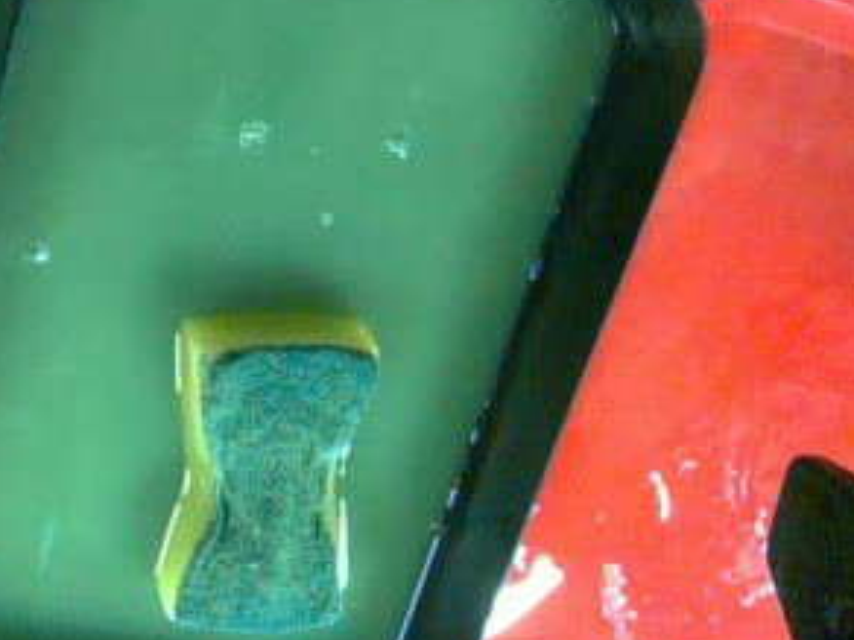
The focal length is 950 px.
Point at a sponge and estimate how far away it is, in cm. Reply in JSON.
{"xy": [273, 369], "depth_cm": 26.6}
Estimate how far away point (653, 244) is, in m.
0.32
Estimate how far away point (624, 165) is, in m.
0.28
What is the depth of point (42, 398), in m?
0.28
